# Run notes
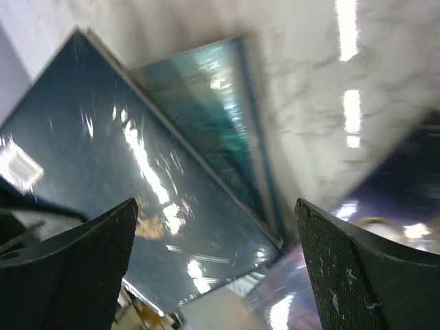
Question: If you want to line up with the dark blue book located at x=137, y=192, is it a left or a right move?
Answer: left

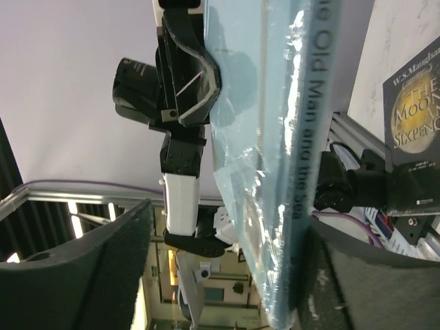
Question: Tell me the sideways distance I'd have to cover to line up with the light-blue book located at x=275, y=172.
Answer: right 0.8in

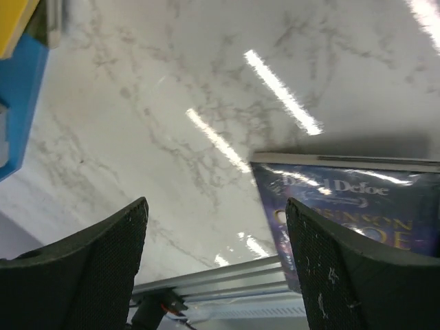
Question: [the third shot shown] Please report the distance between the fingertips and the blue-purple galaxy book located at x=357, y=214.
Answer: 5.8in

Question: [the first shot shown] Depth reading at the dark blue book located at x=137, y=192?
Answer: 8.4in

